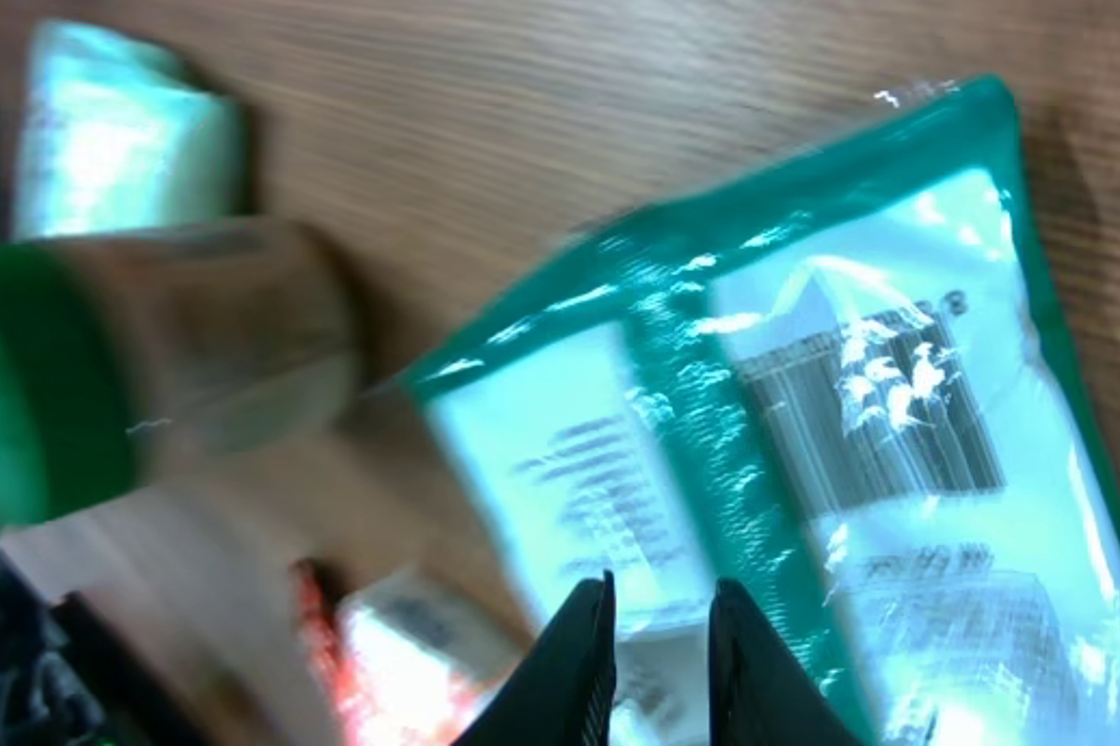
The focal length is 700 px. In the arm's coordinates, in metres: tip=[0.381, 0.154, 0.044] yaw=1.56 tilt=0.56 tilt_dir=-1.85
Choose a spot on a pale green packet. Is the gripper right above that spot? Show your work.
Pale green packet: pixel (762, 401)
Spot straight below the gripper: (756, 513)
Gap right in the image ≈ 0.000 m
Gap up in the image ≈ 0.021 m
Image right, in the arm's axes = (cos(yaw), sin(yaw)) = (cos(1.56), sin(1.56)) = (0.011, 1.000)
Image up, in the arm's axes = (-sin(yaw), cos(yaw)) = (-1.000, 0.011)
Move = gap right * image right + gap up * image up = 0.000 * (0.011, 1.000) + 0.021 * (-1.000, 0.011) = (-0.021, 0.000) m
New position = tip + move = (0.381, 0.154) + (-0.021, 0.000) = (0.360, 0.154) m
Length of the move = sqrt((-0.021)^2 + 0.000^2) = 0.021 m
Lined up (within 0.02 m)? 0.021 >= 0.02, so no
